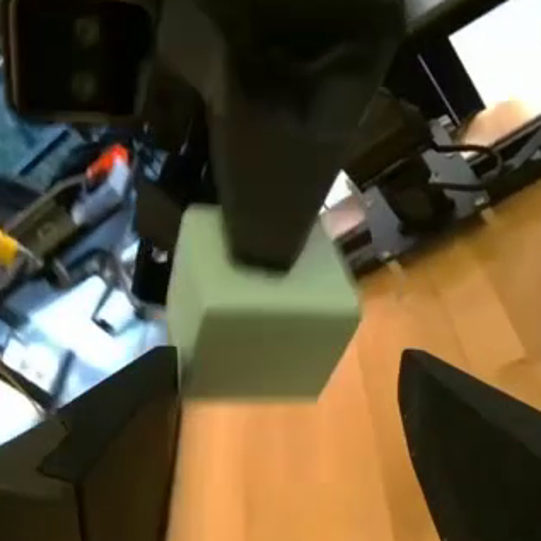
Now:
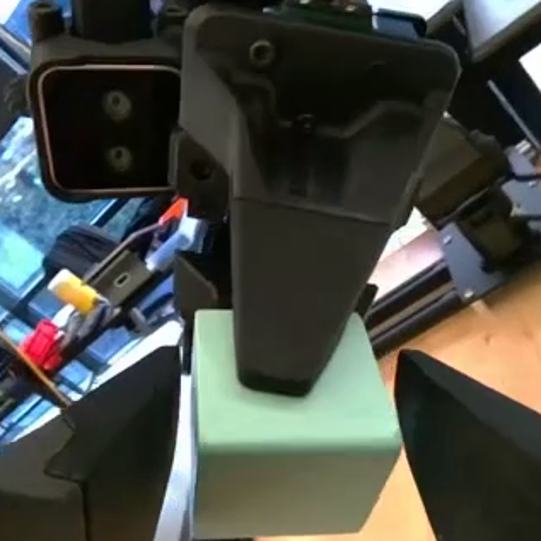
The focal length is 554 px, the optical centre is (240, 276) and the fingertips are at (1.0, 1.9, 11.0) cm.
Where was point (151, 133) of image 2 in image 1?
[113, 67]
